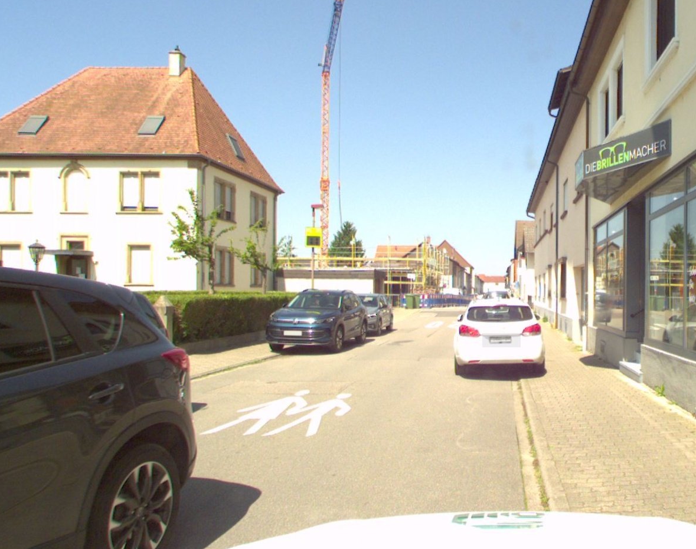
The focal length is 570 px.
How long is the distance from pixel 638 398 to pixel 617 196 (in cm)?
496

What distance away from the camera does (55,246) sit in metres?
31.6

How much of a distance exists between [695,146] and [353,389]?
624 centimetres

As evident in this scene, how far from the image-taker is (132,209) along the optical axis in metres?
30.9

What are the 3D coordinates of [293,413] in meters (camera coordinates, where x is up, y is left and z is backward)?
(-1.79, 0.60, -7.77)

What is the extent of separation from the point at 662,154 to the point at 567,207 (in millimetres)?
12174

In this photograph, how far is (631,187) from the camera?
375 inches

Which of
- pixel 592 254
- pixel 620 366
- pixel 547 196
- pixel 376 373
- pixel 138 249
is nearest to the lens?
pixel 620 366

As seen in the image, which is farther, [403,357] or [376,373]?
[403,357]

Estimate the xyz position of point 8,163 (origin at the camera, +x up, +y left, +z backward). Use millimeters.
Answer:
(5124, 15259, -32305)

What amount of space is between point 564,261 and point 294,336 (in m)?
10.0

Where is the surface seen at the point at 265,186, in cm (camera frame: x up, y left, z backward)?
(520, 443, -3716)

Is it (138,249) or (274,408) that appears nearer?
(274,408)

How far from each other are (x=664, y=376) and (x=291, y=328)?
9.81 m

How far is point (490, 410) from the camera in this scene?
7.60m

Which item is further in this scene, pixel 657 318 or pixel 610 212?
pixel 610 212

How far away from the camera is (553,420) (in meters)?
6.54

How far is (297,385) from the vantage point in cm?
1009

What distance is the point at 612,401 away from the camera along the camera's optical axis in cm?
724

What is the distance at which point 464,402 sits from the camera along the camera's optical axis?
820 cm

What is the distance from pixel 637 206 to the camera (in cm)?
1002

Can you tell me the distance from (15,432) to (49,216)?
3166 cm

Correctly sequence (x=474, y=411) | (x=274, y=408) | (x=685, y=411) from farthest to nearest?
(x=274, y=408), (x=474, y=411), (x=685, y=411)
